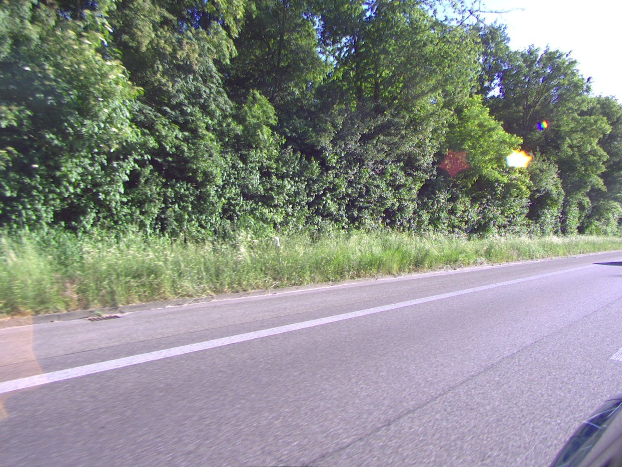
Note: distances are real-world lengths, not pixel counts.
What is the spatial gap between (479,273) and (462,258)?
2900 mm

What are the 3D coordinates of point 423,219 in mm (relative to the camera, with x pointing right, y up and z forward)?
(5961, 731, 21057)

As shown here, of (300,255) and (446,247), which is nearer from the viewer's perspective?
(300,255)

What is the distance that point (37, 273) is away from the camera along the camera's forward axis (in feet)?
22.0

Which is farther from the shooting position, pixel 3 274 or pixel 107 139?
pixel 107 139

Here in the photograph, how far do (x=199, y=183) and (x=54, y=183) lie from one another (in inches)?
164

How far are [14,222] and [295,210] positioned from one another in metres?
8.18

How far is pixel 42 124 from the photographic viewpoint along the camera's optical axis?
932 centimetres

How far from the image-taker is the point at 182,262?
8348mm

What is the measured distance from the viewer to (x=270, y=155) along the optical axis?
15256mm

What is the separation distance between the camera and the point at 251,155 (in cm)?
1431

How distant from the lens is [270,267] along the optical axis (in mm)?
10000

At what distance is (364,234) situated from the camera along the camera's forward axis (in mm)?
15364

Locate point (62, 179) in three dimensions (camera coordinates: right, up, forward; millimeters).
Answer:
(-6335, 1327, 9430)

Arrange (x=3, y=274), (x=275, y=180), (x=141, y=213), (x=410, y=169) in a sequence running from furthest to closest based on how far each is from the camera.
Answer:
(x=410, y=169) → (x=275, y=180) → (x=141, y=213) → (x=3, y=274)

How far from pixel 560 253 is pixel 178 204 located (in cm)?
2507

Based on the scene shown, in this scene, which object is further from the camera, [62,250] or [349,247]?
[349,247]

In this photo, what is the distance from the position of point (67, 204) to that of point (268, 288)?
234 inches

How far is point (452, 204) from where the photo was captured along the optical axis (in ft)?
75.9

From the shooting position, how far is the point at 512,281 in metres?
11.9

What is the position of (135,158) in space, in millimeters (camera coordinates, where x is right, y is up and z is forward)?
(-5397, 2230, 11530)

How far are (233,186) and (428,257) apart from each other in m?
7.63

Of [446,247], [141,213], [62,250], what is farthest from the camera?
[446,247]
